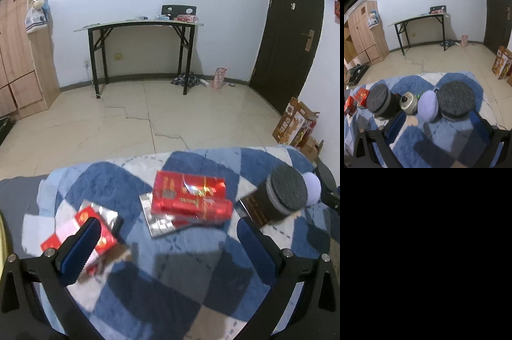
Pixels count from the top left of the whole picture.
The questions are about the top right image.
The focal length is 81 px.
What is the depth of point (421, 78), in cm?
23.8
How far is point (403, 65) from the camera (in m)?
1.265
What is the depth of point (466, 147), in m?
0.116
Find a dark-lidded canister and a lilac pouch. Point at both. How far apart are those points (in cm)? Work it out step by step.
Dark-lidded canister: pixel (456, 99), depth ≈ 13.1 cm
Lilac pouch: pixel (427, 105), depth ≈ 14.1 cm
Gap across the image ≈ 5.0 cm
Depth gap = 14.1 - 13.1 = 1.0 cm
Straight-line distance = sqrt(gap across the image^2 + depth gap^2) = sqrt(5.0^2 + 1.0^2) = 5.1 cm
